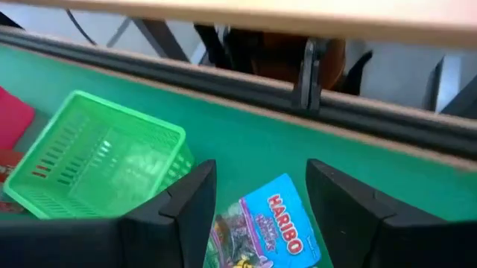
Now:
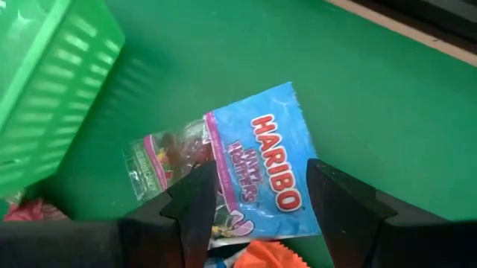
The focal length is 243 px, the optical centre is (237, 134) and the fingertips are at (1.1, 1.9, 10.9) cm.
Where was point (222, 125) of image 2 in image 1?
[250, 203]
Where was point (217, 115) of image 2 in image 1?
[246, 198]
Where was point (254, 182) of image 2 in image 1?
[273, 237]
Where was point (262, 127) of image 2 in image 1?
[274, 202]
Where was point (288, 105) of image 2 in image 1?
[288, 187]
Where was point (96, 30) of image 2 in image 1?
[183, 158]
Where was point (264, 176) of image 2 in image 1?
[279, 232]
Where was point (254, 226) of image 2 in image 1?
[274, 263]
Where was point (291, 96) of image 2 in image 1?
[289, 182]
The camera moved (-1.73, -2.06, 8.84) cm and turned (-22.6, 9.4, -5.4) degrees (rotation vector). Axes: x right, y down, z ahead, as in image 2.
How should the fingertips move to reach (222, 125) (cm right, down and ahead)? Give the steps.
Match in image 1: (250, 203)
Lens distortion: small
With the camera's turn undone = (250, 203) rotated by (22.6, -9.4, 5.4) degrees = (208, 104)
Parallax in y = 104 - 125 = -21 px
Pixels from centre = 104 - 134 = -30 px
Depth = (focal length · move down - pixels from centre · move ahead) / parallax = (243 · (-2.06) - (-30) · 8.84) / (-21) = (-500.58 - (-265.2)) / (-21) = -235.38 / (-21) = 11.2 cm
Right of the camera = (x - centre x) · depth / focal length = (222 - 237) · 11.2 / 243 = -0.7 cm
Down from the camera = (y - centre y) · depth / focal length = (125 - 134) · 11.2 / 243 = -0.4 cm
Offset = (right, down, depth) - fingertips = (-0.7, -0.4, 11.2) - (1.1, 1.9, 10.9) = (-1.8, -2.3, 0.3) cm
Between the fingers? no
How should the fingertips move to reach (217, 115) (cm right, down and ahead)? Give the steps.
Match in image 1: (246, 198)
Lens distortion: small
With the camera's turn undone = (246, 198) rotated by (22.6, -9.4, 5.4) degrees = (204, 99)
Parallax in y = 99 - 115 = -16 px
Pixels from centre = 99 - 134 = -35 px
Depth = (focal length · move down - pixels from centre · move ahead) / parallax = (243 · (-2.06) - (-35) · 8.84) / (-16) = (-500.58 - (-309.4)) / (-16) = -191.18 / (-16) = 11.9 cm
Right of the camera = (x - centre x) · depth / focal length = (217 - 237) · 11.9 / 243 = -1.0 cm
Down from the camera = (y - centre y) · depth / focal length = (115 - 134) · 11.9 / 243 = -0.9 cm
Offset = (right, down, depth) - fingertips = (-1.0, -0.9, 11.9) - (1.1, 1.9, 10.9) = (-2.1, -2.8, 1.0) cm
Between the fingers? no
